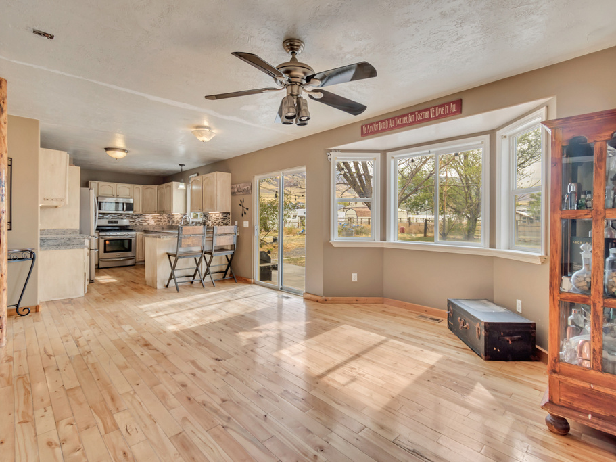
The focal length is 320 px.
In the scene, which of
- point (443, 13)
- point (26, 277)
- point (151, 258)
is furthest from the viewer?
point (151, 258)

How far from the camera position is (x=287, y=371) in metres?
2.39

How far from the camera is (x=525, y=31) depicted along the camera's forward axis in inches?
79.9

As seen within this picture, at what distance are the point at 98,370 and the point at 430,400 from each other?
7.95 ft

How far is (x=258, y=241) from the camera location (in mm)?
5667

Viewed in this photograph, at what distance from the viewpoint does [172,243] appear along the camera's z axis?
5.41 m

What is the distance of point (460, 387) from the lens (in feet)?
7.00

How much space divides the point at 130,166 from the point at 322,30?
6685mm

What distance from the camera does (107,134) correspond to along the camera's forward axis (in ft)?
15.3

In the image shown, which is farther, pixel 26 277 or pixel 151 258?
pixel 151 258

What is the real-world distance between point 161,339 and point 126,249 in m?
5.46

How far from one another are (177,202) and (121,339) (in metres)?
4.98

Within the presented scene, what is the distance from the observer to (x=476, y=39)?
2.13 metres

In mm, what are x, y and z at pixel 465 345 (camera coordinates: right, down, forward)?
(1438, 1048, 2817)

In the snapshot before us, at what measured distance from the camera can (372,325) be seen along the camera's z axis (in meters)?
3.40

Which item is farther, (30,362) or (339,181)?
(339,181)

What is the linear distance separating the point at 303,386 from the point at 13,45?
3.20 m

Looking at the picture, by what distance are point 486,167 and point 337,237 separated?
79.4 inches

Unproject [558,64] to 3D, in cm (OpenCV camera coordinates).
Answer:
(195, -130, 238)

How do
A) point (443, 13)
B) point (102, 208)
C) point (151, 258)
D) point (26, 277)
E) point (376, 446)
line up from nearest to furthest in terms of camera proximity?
point (376, 446)
point (443, 13)
point (26, 277)
point (151, 258)
point (102, 208)

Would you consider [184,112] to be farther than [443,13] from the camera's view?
Yes

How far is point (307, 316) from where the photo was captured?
3.75 m

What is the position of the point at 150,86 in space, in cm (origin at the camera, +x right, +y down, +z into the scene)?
(-146, -134, 299)
